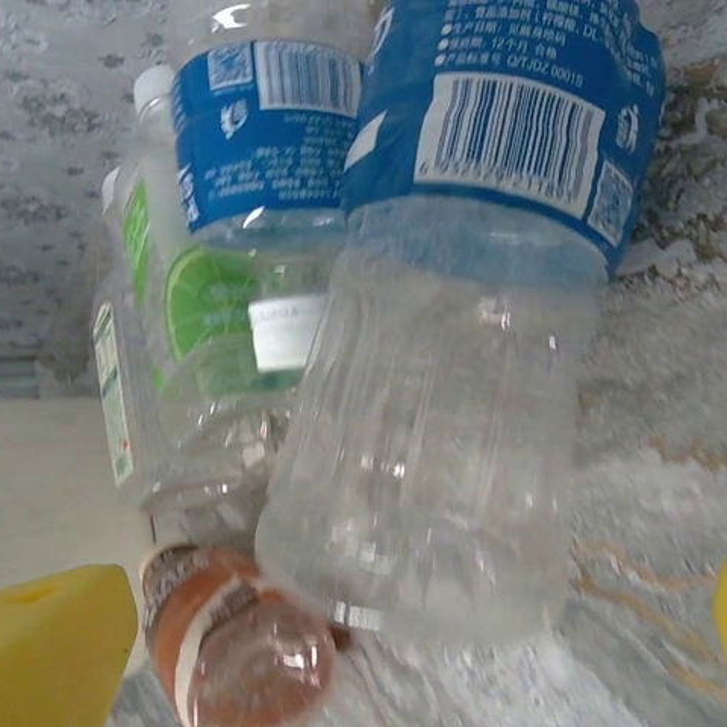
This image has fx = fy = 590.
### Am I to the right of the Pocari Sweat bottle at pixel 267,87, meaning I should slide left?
Yes.

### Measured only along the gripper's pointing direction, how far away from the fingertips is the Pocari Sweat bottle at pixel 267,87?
102 mm along the approach axis.

